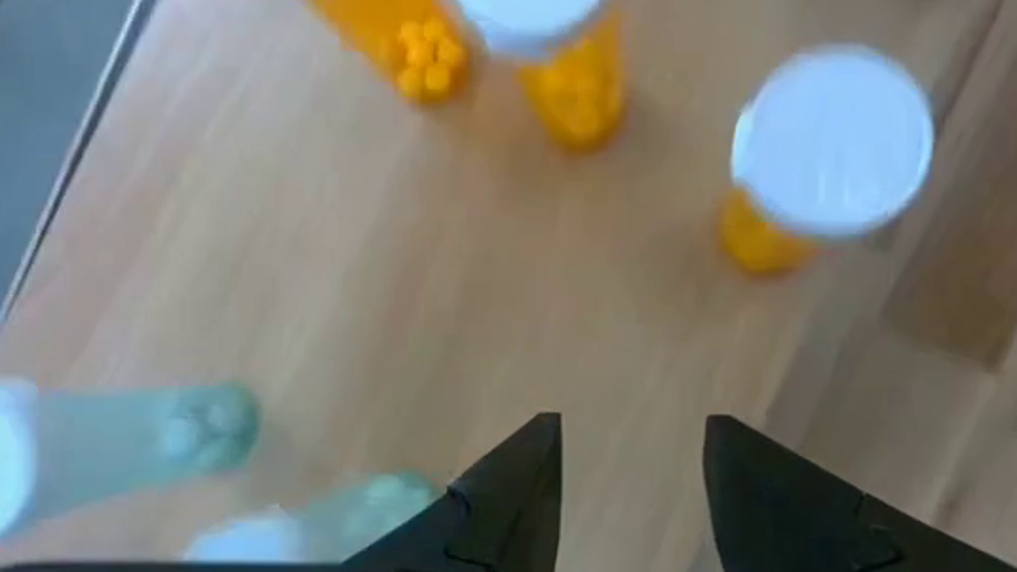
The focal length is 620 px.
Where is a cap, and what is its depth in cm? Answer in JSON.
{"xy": [835, 130], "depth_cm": 8.8}
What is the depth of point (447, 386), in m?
0.15
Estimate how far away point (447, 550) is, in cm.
6.1
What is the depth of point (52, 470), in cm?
11.2
